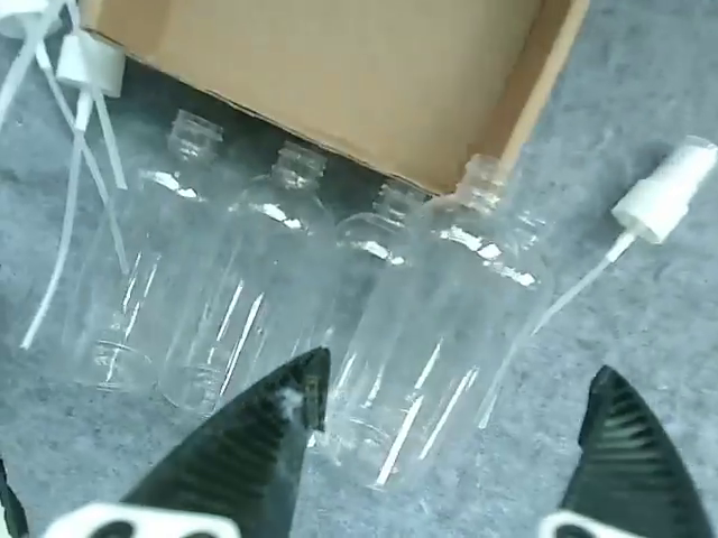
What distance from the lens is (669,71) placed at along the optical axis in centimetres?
21.1

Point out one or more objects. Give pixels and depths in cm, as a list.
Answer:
- bottles (257, 291): 22.6 cm
- top bottle (438, 303): 22.6 cm
- cardboard box (336, 57): 21.1 cm

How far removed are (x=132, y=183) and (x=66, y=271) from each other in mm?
50

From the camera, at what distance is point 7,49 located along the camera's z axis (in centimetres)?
21.3

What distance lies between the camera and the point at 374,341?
229mm

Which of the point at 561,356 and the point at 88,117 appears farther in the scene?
the point at 561,356

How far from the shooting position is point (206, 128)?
0.19 meters

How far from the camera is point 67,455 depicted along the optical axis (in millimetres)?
240

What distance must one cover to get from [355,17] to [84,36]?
10.7 cm

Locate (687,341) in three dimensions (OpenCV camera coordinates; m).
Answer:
(0.142, 0.032, 0.227)

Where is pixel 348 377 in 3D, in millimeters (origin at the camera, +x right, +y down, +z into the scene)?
(-11, 50, 232)

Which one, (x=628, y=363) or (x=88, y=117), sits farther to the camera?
(x=628, y=363)

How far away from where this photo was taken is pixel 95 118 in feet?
0.71

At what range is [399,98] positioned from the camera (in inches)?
8.40

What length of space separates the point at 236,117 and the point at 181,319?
93 millimetres

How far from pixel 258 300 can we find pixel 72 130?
107 mm

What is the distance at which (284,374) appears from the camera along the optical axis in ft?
0.36
